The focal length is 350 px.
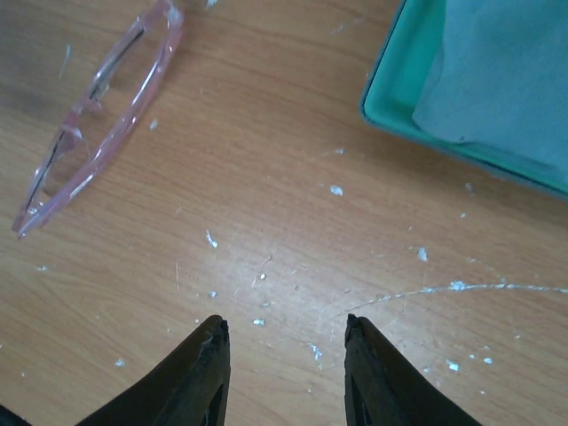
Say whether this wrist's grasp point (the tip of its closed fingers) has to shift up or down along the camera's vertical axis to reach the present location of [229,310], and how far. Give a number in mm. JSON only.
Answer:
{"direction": "down", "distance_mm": 22}

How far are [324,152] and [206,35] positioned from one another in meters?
0.08

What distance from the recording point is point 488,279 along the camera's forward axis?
15.2 centimetres

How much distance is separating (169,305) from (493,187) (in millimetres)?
179

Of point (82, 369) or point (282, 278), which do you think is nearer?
point (282, 278)

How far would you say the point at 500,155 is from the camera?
0.13 metres

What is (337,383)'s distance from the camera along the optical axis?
0.18 meters

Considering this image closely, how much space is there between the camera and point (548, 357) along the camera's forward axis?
15.1 centimetres

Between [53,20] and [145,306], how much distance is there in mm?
172

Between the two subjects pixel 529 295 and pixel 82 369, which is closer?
pixel 529 295

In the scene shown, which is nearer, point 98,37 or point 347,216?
point 347,216

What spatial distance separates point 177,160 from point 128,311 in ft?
0.34

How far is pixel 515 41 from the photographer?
113 mm

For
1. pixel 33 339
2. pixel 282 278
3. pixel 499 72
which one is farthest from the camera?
pixel 33 339

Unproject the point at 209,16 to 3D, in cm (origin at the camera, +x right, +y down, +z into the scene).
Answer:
(-3.6, -9.4, 16.6)

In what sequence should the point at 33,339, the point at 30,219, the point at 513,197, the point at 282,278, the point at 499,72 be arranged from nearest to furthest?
the point at 499,72 → the point at 513,197 → the point at 282,278 → the point at 30,219 → the point at 33,339

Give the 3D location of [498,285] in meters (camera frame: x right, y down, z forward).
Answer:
(0.094, 0.033, 0.151)

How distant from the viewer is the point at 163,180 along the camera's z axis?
191 millimetres

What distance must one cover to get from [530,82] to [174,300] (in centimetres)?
19.6

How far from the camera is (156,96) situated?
0.18m

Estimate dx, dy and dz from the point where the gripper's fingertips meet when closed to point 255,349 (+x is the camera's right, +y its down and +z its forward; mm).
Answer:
(-17, 44, 98)

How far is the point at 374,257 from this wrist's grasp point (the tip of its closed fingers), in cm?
8.2

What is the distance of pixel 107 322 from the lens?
22.2 cm

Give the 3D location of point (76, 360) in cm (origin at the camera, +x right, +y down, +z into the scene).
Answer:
(-14.3, 10.3, 23.8)

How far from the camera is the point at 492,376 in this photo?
0.522ft

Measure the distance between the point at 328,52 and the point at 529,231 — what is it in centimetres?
11.5

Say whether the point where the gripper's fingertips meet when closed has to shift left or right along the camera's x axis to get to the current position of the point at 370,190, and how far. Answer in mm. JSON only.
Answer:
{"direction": "right", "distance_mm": 38}
